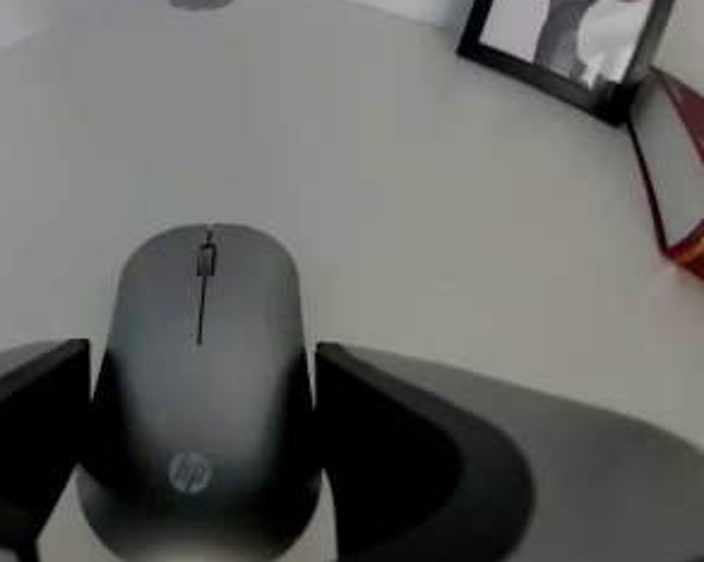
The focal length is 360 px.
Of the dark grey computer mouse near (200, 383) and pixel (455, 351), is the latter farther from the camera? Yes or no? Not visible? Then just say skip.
Yes
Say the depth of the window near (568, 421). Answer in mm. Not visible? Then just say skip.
skip
